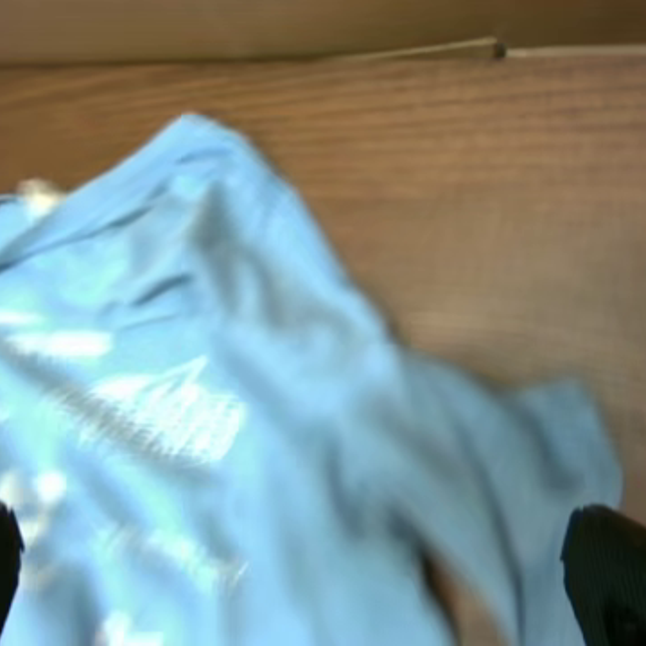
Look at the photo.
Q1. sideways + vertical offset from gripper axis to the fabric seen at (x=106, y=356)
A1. Move 10.7 cm to the left and 8.6 cm down.

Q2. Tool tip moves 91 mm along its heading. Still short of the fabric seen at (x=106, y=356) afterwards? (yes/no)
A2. yes

